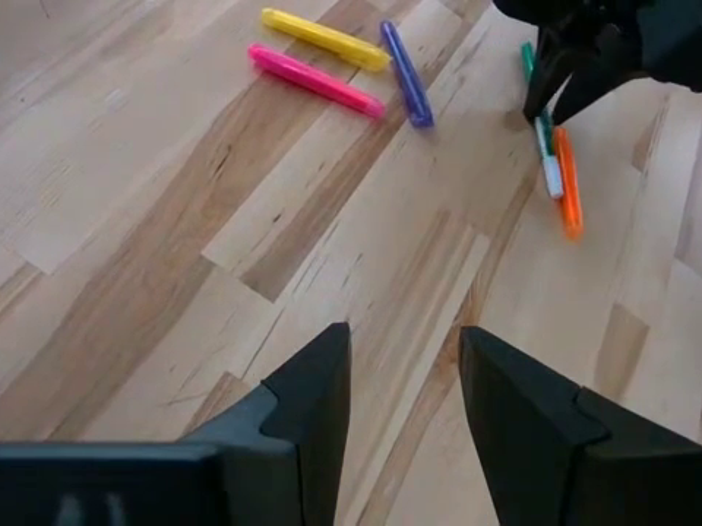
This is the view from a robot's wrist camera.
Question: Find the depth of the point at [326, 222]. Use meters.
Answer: The depth of the point at [326, 222] is 0.27 meters.

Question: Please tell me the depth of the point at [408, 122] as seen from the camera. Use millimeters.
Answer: The distance from the camera to the point at [408, 122] is 311 millimeters.

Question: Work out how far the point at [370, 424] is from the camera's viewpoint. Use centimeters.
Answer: The point at [370, 424] appears at a camera distance of 23 centimeters.

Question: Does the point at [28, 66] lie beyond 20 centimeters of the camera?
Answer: Yep.

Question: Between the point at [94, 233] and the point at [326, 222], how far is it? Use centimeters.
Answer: The distance separating the point at [326, 222] and the point at [94, 233] is roughly 11 centimeters.

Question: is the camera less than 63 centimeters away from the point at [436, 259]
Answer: Yep.

